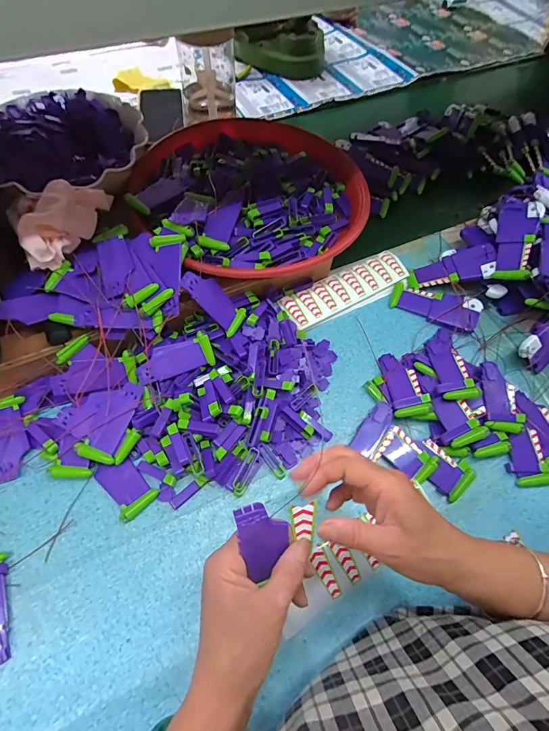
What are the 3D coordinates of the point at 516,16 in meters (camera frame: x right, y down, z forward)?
(0.693, -1.001, 1.078)

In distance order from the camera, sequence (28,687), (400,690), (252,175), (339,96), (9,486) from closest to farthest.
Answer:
1. (400,690)
2. (28,687)
3. (9,486)
4. (252,175)
5. (339,96)

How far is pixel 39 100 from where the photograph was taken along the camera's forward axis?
1.733ft

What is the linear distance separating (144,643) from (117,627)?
0.093 ft

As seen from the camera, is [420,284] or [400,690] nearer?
[400,690]

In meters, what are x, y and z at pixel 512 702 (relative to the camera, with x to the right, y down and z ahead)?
(0.134, 0.190, 0.212)

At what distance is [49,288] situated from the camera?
40.9 cm

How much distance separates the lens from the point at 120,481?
40.1 cm

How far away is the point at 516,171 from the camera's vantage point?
651mm

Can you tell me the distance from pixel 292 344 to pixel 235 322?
0.247 ft

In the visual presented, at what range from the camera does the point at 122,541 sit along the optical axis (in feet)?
1.242

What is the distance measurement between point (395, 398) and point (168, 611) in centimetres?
32.7

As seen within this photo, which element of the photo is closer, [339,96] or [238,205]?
[238,205]

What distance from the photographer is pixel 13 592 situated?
35.2 centimetres

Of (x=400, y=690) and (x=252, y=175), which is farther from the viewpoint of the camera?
(x=252, y=175)

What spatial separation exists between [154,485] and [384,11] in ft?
4.471

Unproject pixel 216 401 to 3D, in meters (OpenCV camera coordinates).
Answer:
(-0.064, 0.040, 0.415)

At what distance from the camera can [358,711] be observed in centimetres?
23.4

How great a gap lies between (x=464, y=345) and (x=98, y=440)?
0.475 metres

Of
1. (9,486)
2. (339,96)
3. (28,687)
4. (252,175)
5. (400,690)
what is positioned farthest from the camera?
(339,96)

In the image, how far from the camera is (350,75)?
857 millimetres

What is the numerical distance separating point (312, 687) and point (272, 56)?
107.5cm

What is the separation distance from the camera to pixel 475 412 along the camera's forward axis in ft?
1.467
